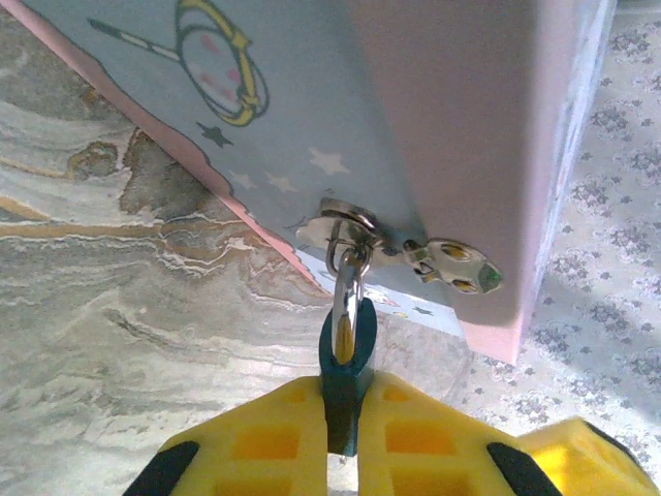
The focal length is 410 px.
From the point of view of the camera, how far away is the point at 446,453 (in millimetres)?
64

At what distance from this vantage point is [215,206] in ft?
0.35

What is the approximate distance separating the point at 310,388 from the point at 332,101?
57mm

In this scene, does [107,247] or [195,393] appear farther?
[195,393]

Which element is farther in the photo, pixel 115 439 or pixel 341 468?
pixel 341 468

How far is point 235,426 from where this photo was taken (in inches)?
2.70

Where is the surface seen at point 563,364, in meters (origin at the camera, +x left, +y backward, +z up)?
(-0.339, -0.579, -0.167)

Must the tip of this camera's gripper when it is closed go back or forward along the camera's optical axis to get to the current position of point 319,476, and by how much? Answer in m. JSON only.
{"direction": "back", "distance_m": 0.038}

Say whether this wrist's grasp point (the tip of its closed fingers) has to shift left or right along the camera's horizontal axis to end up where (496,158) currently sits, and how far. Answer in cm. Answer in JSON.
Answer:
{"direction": "right", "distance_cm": 1.8}

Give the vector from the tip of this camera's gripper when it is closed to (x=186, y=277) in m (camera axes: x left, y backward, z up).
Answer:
(0.038, -0.010, 0.027)

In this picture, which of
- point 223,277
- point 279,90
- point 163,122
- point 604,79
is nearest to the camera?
point 279,90

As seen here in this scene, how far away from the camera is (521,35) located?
1.32 inches

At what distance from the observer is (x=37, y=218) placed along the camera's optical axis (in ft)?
0.23

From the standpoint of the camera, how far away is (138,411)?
0.10m

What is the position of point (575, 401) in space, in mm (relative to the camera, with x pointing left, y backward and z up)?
(-350, -567, -216)

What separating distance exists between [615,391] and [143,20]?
0.68 m

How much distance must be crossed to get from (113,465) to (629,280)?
653mm

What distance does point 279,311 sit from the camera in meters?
0.14

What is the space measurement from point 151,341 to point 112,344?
0.01 m

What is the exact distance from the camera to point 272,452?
71 millimetres

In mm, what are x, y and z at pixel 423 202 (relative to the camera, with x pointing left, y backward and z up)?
(-15, -64, 7)

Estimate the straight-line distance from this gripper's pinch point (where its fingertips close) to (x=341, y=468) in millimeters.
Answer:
166

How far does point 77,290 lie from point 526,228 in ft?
0.27

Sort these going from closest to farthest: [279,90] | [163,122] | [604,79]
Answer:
1. [279,90]
2. [163,122]
3. [604,79]

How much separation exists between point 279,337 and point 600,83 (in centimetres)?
67.2

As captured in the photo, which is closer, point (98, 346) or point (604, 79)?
point (98, 346)

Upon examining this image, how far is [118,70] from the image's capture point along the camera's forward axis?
65 millimetres
